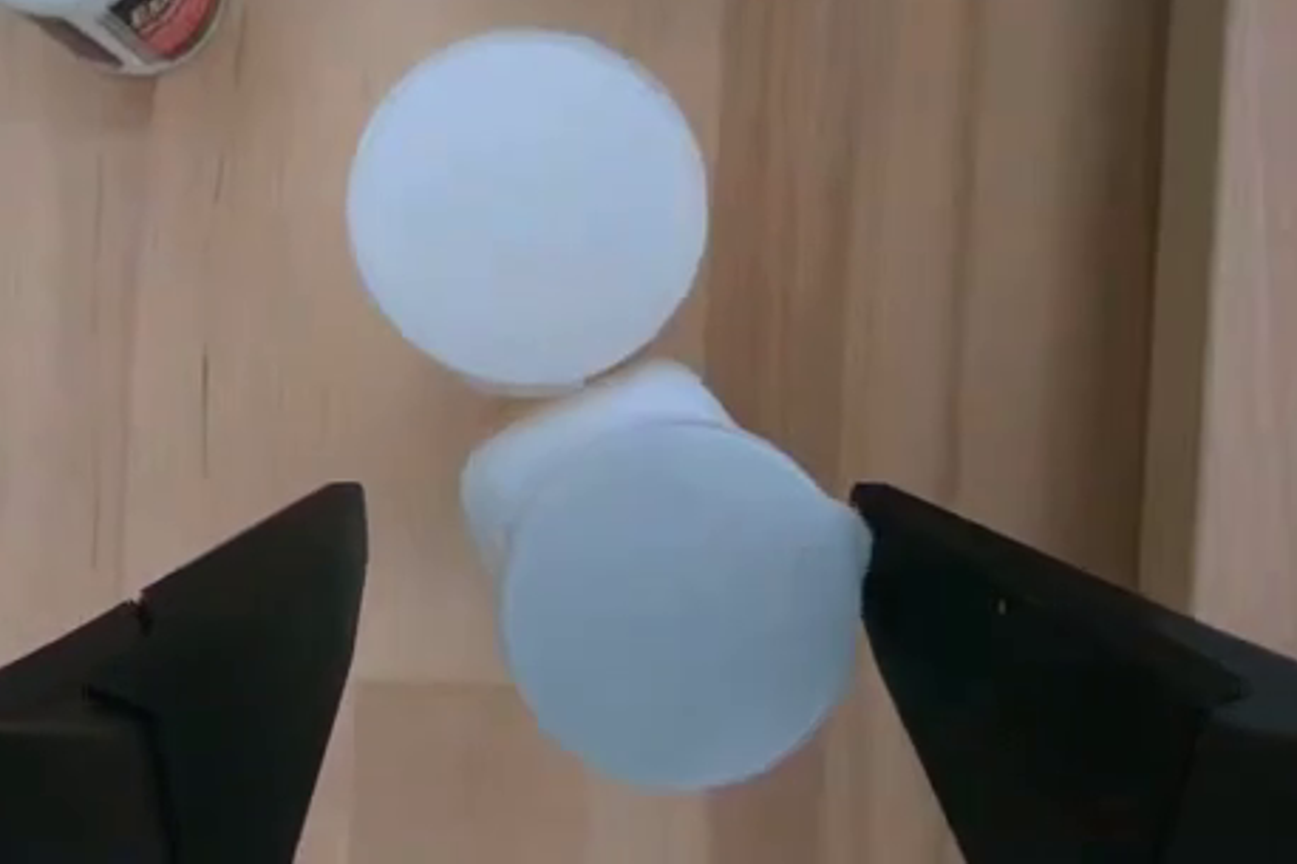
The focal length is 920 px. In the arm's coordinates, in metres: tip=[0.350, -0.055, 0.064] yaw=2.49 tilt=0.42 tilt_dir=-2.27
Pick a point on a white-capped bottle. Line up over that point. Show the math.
White-capped bottle: pixel (678, 610)
Going straight down, the gripper lands at: (622, 517)
Gap right in the image ~ 0.005 m
Gap up in the image ~ -0.008 m
Image right, in the arm's axes = (cos(yaw), sin(yaw)) = (cos(2.49), sin(2.49)) = (-0.795, 0.606)
Image up, in the arm's axes = (-sin(yaw), cos(yaw)) = (-0.606, -0.795)
Move = gap right * image right + gap up * image up = 0.005 * (-0.795, 0.606) + (-0.008) * (-0.606, -0.795) = (0.001, 0.009) m
Target = tip + move = (0.350, -0.055) + (0.001, 0.009) = (0.351, -0.046) m
Distance to move = sqrt(0.001**2 + 0.009**2) = 0.009 m
Already lined up (within 0.02 m)? 0.009 < 0.02, so yes
